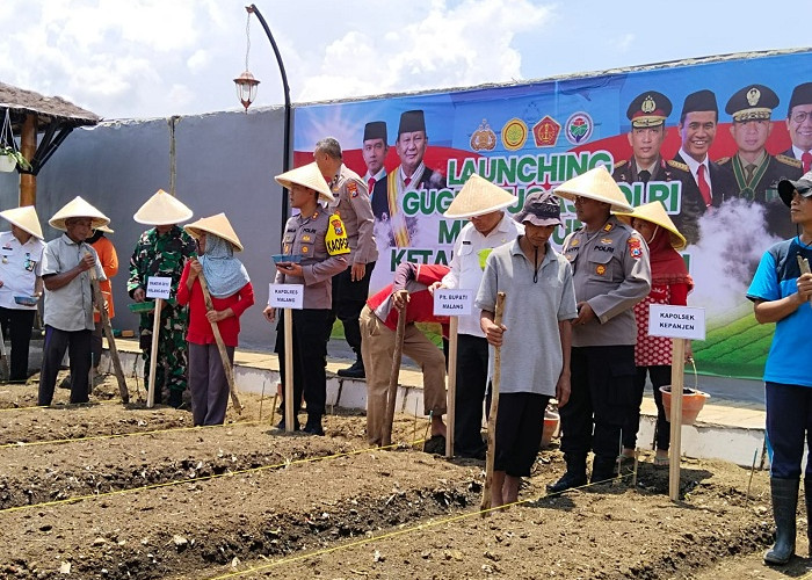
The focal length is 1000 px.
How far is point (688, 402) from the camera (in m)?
5.56
